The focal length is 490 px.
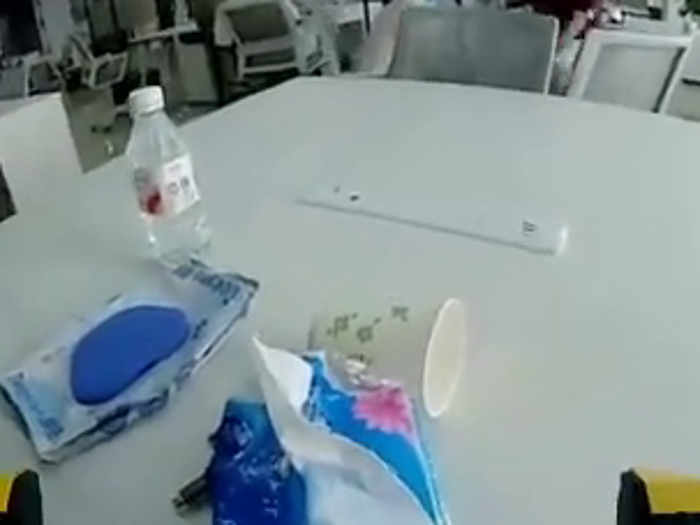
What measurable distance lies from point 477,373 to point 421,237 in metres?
0.189

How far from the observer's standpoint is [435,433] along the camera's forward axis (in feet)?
0.956

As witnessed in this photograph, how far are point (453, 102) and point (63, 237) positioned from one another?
72.2 cm

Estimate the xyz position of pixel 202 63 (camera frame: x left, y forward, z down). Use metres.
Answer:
(1.208, 3.700, -1.655)

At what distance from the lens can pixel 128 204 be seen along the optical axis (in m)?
0.629

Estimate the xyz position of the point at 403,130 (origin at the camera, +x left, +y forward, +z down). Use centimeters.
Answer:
(-8.8, 77.2, -21.3)

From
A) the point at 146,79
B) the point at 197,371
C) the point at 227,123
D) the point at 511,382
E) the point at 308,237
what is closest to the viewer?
the point at 511,382

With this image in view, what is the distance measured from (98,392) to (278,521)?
0.661 ft

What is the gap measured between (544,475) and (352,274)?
9.80 inches

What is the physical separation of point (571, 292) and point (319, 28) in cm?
320.3

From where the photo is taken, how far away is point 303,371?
228mm

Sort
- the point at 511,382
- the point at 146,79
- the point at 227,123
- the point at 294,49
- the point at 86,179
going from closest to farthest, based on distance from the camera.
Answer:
the point at 511,382 < the point at 86,179 < the point at 227,123 < the point at 294,49 < the point at 146,79

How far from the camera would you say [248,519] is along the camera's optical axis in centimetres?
20.1

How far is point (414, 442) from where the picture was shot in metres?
0.233

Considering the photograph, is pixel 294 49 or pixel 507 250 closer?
pixel 507 250

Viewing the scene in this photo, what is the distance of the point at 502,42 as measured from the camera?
1.053m

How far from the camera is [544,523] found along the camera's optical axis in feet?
0.749

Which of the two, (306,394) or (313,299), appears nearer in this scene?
(306,394)

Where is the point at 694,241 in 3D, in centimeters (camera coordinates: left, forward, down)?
(-37.6, 43.8, -2.2)

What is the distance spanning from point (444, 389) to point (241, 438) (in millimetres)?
132

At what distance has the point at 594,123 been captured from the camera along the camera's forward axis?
771 millimetres

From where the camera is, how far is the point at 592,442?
0.877ft

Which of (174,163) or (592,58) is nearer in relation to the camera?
(174,163)
